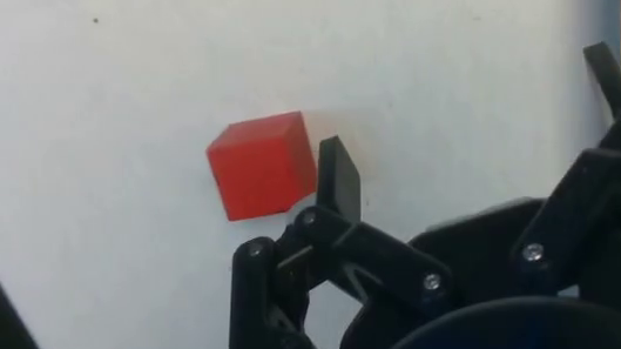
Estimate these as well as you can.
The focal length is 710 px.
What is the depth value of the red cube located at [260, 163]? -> The red cube located at [260, 163] sits about 42.0 cm away.
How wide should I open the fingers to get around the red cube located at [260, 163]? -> It measures about 6.3 cm.
